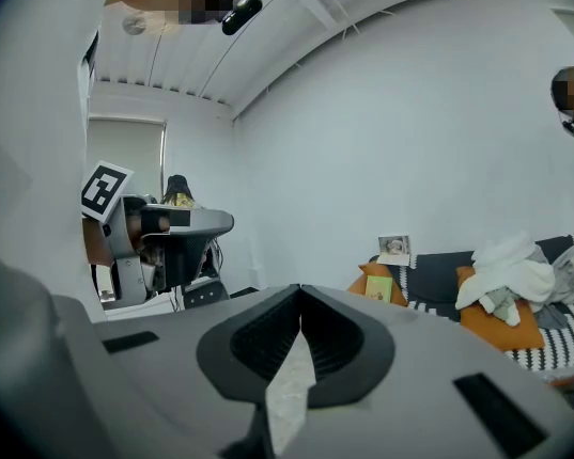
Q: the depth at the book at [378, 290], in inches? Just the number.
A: 33.9
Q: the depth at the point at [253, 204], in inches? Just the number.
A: 83.5
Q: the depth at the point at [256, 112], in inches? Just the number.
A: 75.1
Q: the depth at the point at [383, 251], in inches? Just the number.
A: 42.0
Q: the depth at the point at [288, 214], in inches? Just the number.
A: 67.3
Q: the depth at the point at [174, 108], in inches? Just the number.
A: 61.8
